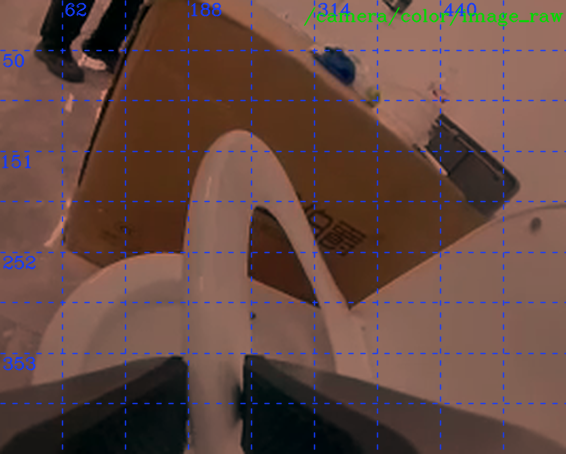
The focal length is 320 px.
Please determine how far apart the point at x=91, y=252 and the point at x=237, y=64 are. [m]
Approximately 0.533 m

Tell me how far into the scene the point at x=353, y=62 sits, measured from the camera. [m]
Approximately 0.748 m

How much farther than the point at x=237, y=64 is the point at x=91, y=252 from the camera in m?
Approximately 0.228 m

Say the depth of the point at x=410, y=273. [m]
Approximately 0.487 m

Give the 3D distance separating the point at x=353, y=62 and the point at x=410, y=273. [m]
Approximately 0.545 m

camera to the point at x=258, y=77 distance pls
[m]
Approximately 0.440 m

